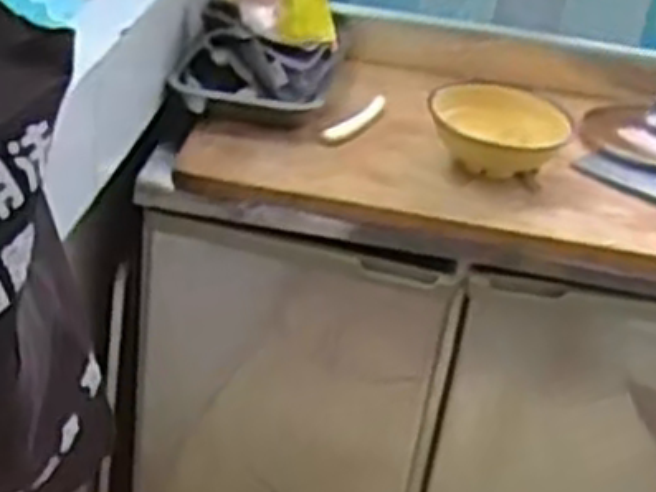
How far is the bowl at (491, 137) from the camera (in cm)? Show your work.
Edges: (427, 106), (573, 132)
True size ≈ 18.5 cm
Size in pixels = sqrt((573 - 427)^2 + (132 - 106)^2) = 148 px
Focal length ≈ 1150 px
Depth = focal length * true size / size in pixels = 1150 * 18.5 / 148 = 143.8 cm
